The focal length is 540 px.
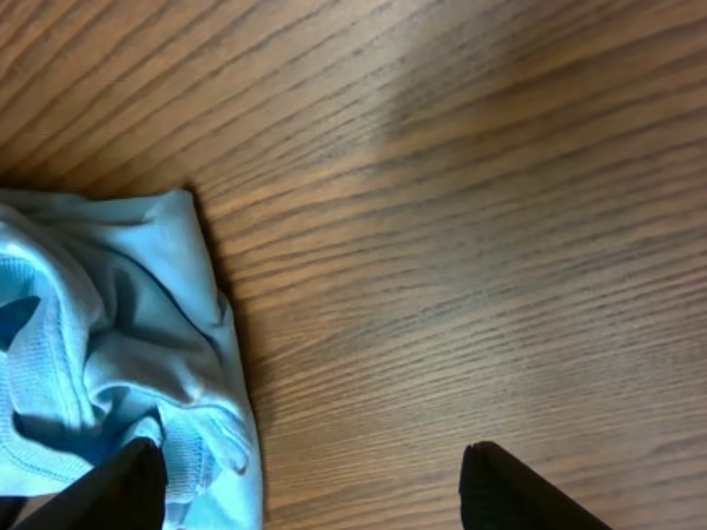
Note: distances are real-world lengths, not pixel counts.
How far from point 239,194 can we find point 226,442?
4.11 inches

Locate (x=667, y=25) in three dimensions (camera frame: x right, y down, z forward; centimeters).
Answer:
(9.2, -7.0, 16.7)

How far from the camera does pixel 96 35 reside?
198mm

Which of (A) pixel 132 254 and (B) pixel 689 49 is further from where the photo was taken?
(A) pixel 132 254

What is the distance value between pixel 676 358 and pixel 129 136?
23.1cm

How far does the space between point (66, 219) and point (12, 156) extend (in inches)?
1.66

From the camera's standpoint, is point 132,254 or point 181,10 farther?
point 132,254

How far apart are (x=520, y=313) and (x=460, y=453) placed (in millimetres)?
81

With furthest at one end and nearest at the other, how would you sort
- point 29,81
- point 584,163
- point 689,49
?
1. point 29,81
2. point 584,163
3. point 689,49

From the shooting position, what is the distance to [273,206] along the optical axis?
217mm

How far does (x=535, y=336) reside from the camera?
0.730 ft

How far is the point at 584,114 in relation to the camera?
0.182 m

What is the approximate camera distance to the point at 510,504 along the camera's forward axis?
74mm

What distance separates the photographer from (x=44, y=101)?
8.42 inches

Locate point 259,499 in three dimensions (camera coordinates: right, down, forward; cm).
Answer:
(-5.0, 12.4, 28.2)

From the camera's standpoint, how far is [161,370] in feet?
0.673

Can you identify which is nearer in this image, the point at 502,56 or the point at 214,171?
the point at 502,56

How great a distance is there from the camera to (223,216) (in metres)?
0.223

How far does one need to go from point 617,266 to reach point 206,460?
18.1 cm

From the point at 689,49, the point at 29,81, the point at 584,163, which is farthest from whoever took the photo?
the point at 29,81

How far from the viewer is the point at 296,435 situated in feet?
0.897

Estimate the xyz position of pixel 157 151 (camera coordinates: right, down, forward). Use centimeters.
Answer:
(-8.0, -4.6, 21.5)

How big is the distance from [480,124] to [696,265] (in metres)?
0.091
